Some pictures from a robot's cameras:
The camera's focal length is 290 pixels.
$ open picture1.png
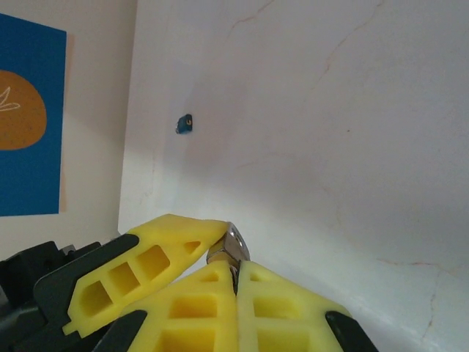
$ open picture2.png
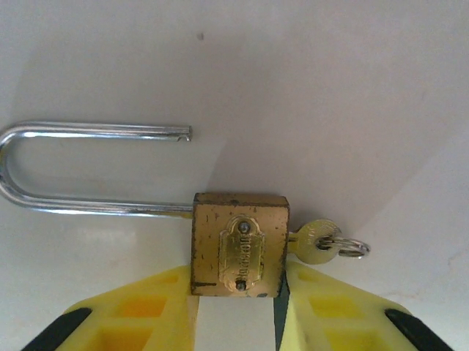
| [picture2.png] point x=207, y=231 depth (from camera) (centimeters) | 7.6 |
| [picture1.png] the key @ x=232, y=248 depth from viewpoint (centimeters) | 11.0 |
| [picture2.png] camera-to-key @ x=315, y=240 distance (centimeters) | 8.7 |
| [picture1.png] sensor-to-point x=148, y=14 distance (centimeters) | 58.0 |
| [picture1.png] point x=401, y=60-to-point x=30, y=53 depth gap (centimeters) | 41.1 |
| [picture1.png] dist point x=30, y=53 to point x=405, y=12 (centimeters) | 69.2 |
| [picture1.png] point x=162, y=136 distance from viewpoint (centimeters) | 50.4 |
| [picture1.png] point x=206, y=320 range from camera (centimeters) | 6.0 |
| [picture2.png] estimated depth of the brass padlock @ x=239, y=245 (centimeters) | 7.7 |
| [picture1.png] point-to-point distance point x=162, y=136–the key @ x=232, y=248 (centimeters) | 42.4 |
